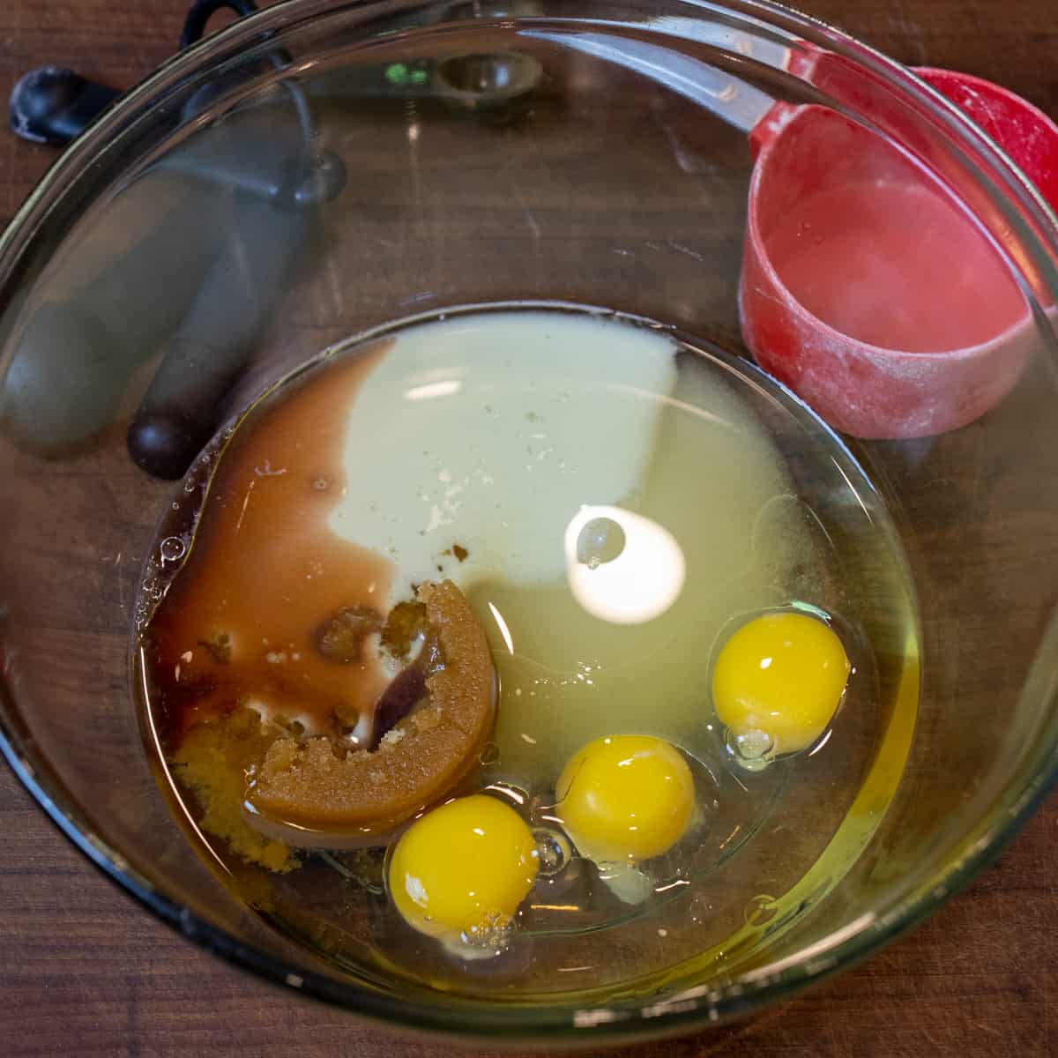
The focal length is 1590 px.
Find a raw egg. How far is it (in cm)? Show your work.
Pixel: (464, 869)
Opposite edges: (413, 926), (515, 811)
Span in pixels = √((515 - 413)² + (926 - 811)²) = 154 px
Real span ≈ 3.8 cm
Distance from the camera = focal length · real span / span in pixels = 1590 · 3.8 / 154 = 39.2 cm
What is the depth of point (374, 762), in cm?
40.7
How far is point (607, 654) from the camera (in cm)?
44.0
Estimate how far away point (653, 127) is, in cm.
46.7
